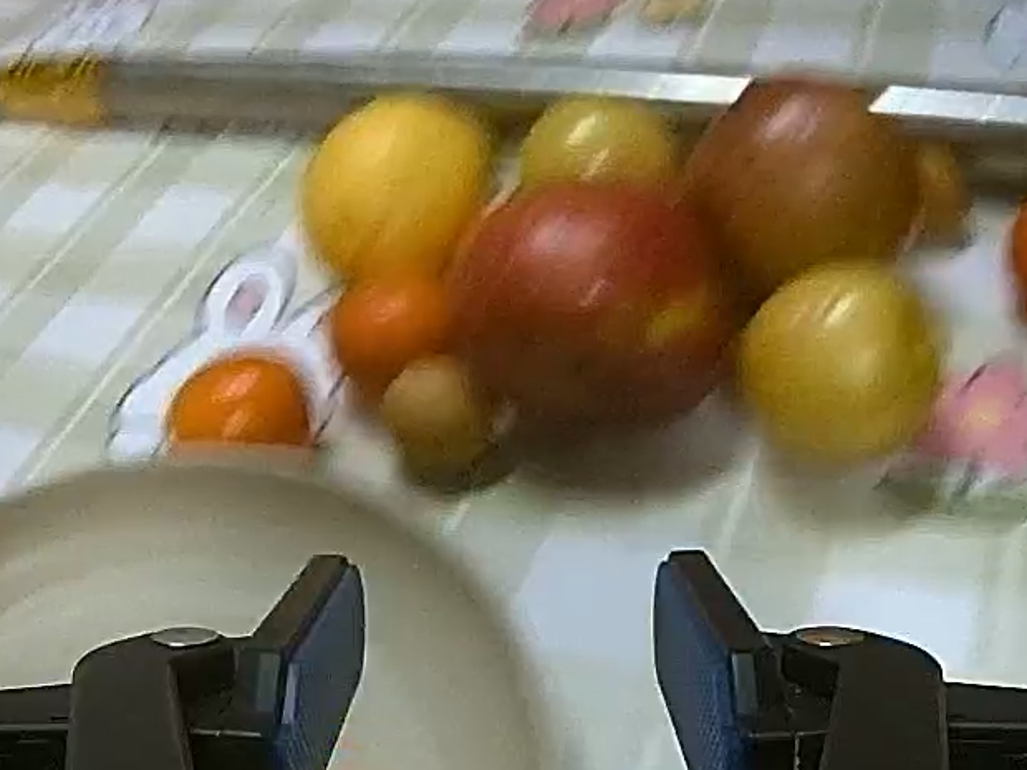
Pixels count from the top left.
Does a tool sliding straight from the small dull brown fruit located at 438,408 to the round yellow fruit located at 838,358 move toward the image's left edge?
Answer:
No
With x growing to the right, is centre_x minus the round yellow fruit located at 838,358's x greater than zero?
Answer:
No
